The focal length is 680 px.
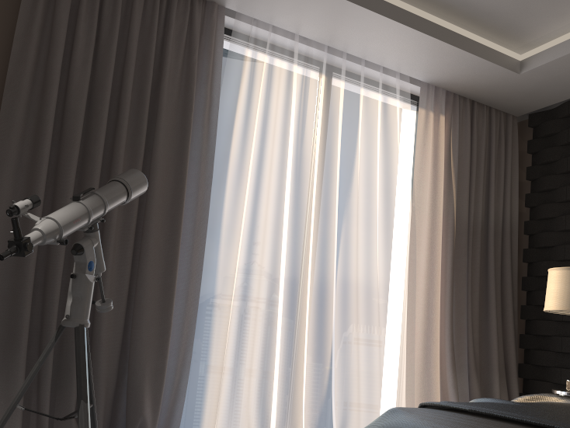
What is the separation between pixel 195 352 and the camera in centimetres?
357

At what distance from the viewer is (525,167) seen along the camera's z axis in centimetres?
499

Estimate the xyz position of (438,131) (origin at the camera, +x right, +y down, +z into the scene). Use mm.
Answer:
(1039, -557, 4565)

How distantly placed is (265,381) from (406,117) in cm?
195

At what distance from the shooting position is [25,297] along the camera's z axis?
3.05 metres

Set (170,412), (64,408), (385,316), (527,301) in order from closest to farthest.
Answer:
(64,408)
(170,412)
(385,316)
(527,301)

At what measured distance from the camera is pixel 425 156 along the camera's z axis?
448cm

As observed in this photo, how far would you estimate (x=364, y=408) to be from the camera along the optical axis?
413 cm

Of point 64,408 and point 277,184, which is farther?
point 277,184

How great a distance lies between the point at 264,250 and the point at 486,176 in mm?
1930

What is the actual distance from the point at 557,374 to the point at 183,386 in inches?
95.2

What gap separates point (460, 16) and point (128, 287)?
2417 mm

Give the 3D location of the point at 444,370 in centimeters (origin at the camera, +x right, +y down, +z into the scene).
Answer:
(103, 101, 435)

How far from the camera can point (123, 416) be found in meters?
3.27

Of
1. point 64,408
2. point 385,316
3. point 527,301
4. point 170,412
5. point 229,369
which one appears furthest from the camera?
point 527,301

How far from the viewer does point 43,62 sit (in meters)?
3.28

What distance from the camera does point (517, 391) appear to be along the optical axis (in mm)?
4518

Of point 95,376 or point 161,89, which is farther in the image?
point 161,89

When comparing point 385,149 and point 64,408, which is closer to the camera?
point 64,408

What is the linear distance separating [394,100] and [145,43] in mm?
1672

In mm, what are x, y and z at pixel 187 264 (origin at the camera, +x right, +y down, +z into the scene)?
(-488, 254, 3478)

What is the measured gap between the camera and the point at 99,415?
307 centimetres

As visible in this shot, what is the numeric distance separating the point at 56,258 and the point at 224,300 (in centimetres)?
91
